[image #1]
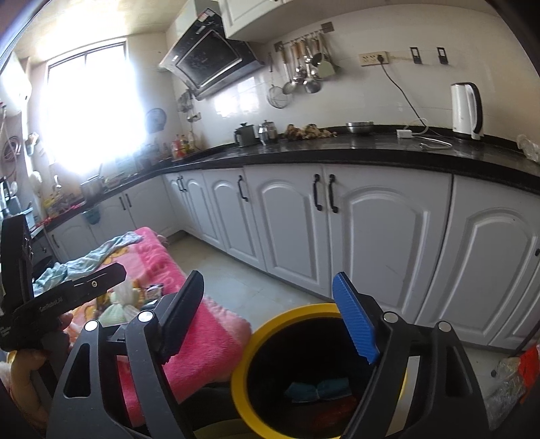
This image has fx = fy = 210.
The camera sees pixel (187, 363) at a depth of 0.2 m.
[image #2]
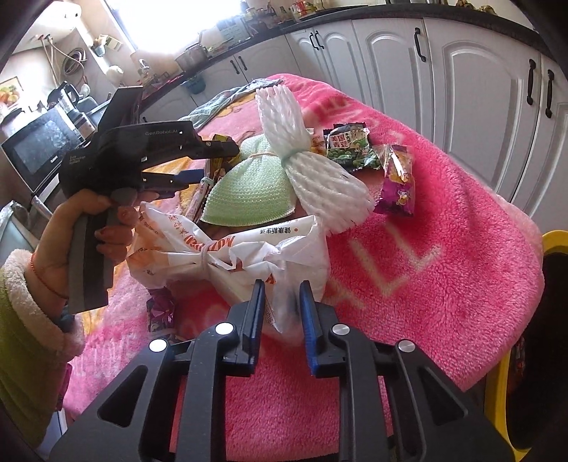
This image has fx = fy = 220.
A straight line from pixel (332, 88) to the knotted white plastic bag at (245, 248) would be 0.3 m long.
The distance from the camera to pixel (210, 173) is 0.2 m.
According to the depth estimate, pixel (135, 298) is 0.2 m from the camera.
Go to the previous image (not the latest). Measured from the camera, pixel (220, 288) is 1.2 m away.
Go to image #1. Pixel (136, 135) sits 1.9 m from the camera.
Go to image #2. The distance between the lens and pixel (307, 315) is 0.1 m.
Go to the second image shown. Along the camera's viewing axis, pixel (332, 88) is 0.3 m out.
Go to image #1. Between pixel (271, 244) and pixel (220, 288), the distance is 0.5 m.
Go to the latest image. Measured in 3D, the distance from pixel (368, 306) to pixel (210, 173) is 0.2 m.
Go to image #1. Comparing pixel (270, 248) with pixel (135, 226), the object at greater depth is pixel (135, 226).
